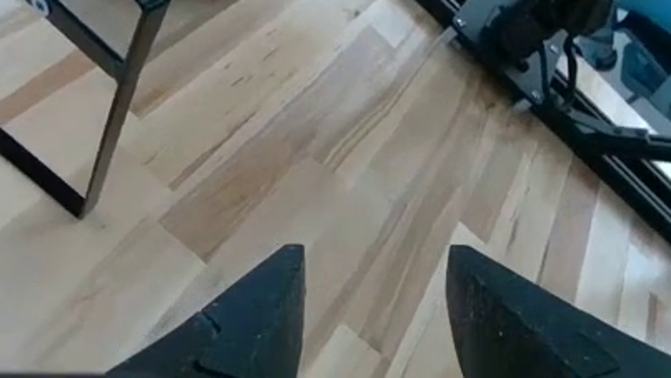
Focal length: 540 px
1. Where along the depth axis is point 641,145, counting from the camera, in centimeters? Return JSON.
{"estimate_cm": 56.1}
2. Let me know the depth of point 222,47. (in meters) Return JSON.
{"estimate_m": 0.396}
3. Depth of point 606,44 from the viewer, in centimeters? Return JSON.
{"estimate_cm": 204.9}
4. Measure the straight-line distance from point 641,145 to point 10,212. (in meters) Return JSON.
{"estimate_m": 0.568}
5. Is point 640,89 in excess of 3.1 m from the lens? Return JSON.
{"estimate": false}
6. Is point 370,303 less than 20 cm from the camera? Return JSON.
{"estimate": false}
